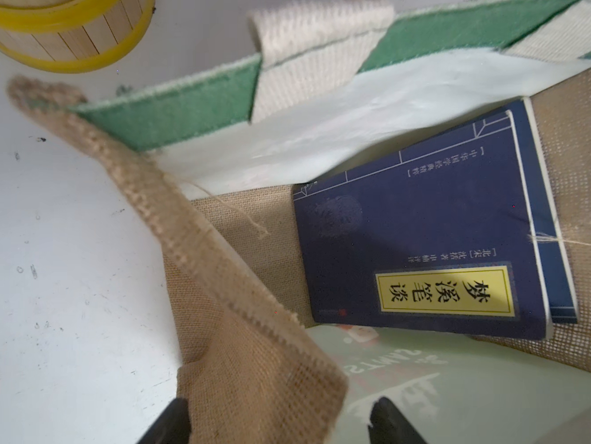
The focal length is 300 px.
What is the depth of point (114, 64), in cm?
28.0
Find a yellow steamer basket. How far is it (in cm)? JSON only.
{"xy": [77, 35], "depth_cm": 23.5}
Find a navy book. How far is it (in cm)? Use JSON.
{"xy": [423, 230], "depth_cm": 21.5}
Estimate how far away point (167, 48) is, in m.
0.290
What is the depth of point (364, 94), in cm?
12.1
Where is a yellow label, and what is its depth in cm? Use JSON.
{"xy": [453, 291], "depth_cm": 20.6}
